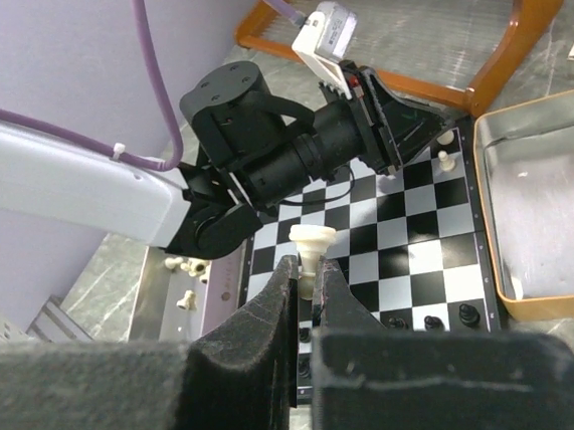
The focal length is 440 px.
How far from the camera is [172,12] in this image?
76.3 cm

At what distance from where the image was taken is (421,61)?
21.67 inches

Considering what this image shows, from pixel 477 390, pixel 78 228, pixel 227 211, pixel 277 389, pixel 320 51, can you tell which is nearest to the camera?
pixel 477 390

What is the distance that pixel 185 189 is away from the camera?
1.175ft

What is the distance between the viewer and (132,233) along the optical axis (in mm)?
350

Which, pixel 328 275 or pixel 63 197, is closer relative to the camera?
pixel 328 275

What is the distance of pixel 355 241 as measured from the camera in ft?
1.493

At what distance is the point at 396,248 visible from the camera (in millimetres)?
423

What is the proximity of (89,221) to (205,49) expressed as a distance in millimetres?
577

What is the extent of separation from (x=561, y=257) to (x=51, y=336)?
0.694m

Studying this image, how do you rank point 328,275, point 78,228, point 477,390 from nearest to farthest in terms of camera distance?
point 477,390 → point 328,275 → point 78,228

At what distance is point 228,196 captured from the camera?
388mm

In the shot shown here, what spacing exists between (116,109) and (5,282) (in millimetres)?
313

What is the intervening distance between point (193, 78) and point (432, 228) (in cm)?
57.6

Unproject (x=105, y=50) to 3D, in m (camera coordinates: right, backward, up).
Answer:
(-0.279, -0.703, 0.254)

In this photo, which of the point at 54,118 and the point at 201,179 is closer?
the point at 201,179

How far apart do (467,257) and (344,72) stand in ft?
0.643

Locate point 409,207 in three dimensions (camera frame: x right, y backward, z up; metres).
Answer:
(0.126, -0.438, 0.008)

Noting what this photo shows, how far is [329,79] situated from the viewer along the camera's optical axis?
380 millimetres

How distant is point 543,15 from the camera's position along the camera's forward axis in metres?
0.454

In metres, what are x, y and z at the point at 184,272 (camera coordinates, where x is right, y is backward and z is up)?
(-0.135, -0.599, -0.077)

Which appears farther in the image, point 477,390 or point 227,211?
point 227,211

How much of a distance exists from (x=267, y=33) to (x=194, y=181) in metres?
0.515
